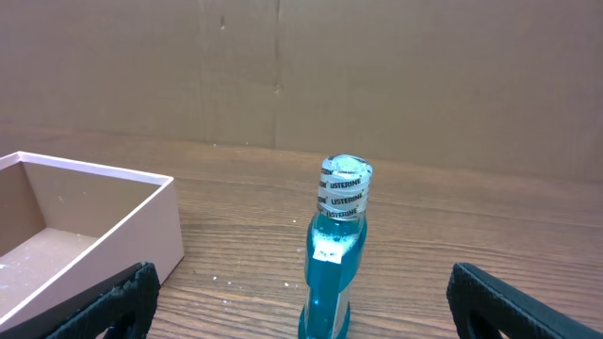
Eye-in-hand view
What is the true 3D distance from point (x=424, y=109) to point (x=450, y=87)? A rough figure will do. 6 cm
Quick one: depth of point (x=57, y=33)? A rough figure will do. 57 cm
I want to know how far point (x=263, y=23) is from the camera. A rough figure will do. 53 cm
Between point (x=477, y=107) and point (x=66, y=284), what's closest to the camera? Point (x=66, y=284)
